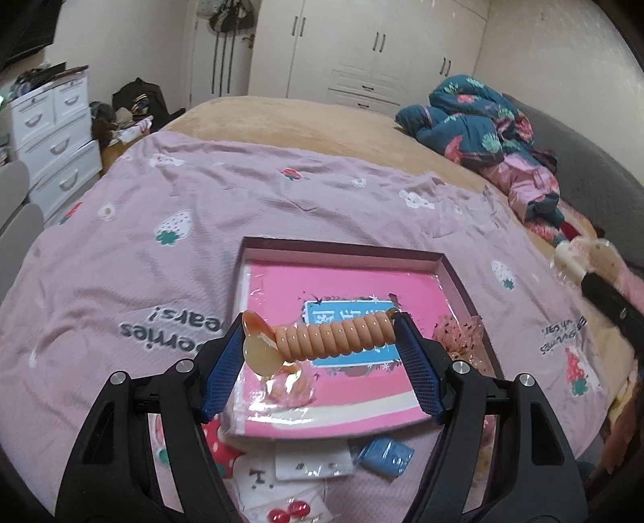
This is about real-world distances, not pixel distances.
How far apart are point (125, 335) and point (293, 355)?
0.225 m

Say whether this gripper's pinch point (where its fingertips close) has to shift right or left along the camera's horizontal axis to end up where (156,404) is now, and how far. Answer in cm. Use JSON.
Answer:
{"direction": "left", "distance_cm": 5.3}

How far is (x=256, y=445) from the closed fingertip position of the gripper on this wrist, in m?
0.146

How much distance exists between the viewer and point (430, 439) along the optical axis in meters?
0.186

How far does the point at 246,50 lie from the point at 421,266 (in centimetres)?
315.3

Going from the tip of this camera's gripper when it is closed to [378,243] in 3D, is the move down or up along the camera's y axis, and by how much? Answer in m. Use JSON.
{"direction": "up", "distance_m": 0.055}

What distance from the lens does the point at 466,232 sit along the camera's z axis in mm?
483

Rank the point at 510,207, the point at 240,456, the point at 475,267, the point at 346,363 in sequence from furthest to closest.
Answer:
the point at 510,207
the point at 475,267
the point at 346,363
the point at 240,456

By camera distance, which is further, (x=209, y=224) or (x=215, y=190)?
(x=215, y=190)

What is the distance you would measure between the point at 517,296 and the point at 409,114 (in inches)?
46.29

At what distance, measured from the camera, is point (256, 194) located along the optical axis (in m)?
0.414

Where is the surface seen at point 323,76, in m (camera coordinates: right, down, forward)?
(0.023, -1.791, 1.993)

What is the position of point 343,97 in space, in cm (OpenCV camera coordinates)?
(23.1, -163.8, 217.5)

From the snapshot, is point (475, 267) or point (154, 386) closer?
point (154, 386)

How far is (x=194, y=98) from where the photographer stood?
240.3 centimetres

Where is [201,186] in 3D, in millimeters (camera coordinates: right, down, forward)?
(-221, -128, 405)

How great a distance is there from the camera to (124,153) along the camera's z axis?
457 millimetres

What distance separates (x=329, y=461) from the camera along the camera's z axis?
160mm

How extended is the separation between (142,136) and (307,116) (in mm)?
1121

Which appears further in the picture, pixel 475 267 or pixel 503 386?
pixel 475 267

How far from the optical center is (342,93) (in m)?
2.138

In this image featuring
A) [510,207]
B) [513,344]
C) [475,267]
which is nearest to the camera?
[513,344]

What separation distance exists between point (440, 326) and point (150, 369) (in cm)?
31.7

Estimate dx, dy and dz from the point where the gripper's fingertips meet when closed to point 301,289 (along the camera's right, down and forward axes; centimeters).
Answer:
(-2.5, 0.6, 17.4)

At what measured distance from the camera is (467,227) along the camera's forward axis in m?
0.504

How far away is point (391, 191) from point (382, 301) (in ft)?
1.018

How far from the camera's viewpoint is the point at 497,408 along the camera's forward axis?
56 millimetres
